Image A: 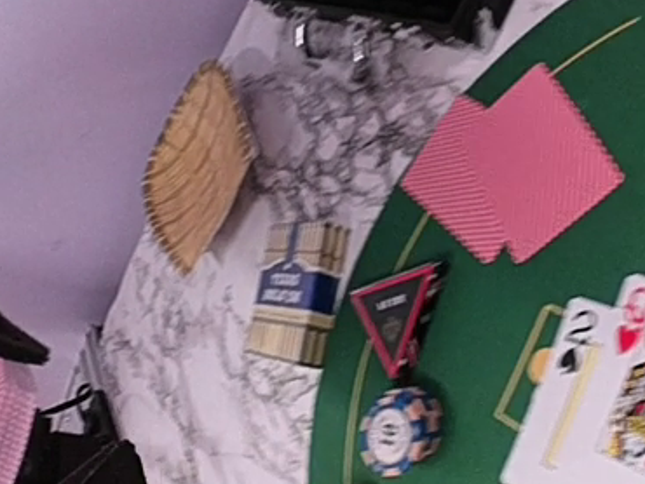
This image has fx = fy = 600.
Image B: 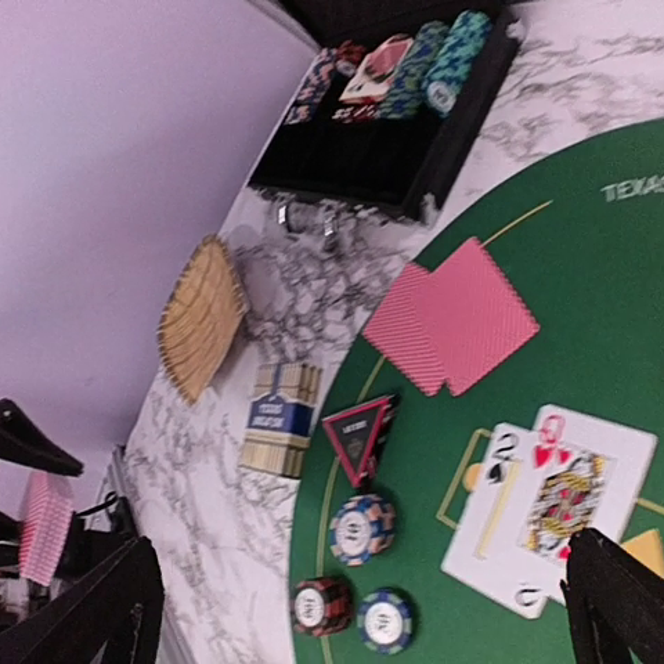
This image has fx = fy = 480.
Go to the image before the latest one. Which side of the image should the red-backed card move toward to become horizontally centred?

left

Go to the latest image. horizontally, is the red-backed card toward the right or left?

right

